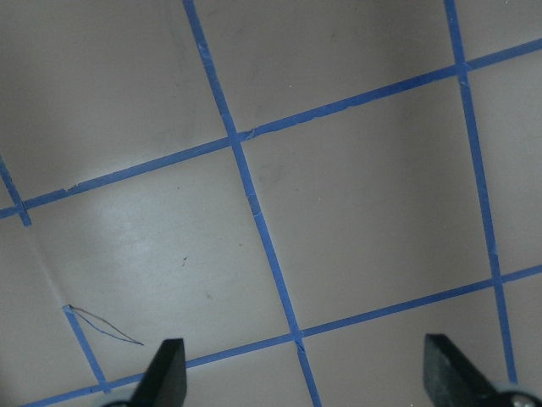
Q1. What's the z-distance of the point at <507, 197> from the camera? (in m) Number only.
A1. 0.427

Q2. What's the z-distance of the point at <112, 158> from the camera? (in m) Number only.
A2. 0.415

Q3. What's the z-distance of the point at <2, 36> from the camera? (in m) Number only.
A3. 0.384

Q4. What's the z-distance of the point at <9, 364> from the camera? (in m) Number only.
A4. 0.479

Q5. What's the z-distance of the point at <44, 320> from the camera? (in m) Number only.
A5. 0.464

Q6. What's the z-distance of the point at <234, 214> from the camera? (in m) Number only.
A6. 0.431

